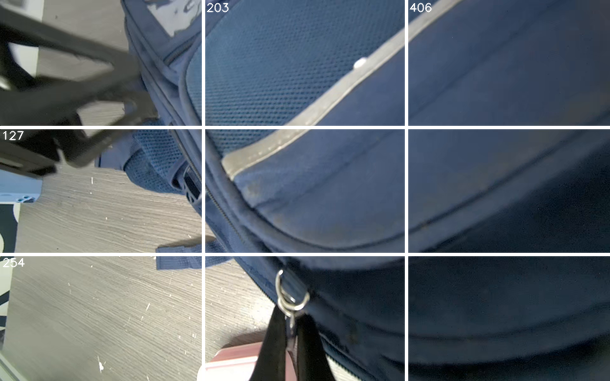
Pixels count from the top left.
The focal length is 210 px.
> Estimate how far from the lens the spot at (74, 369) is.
318 millimeters
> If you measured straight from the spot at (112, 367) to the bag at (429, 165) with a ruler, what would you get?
427 millimeters
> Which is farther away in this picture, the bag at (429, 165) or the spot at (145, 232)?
the spot at (145, 232)
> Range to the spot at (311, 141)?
73 millimeters
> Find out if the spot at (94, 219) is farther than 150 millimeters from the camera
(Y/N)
Y
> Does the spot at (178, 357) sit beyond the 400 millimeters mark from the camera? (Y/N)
N
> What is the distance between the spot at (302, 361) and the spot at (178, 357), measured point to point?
253 millimeters
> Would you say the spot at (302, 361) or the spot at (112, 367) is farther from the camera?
the spot at (112, 367)
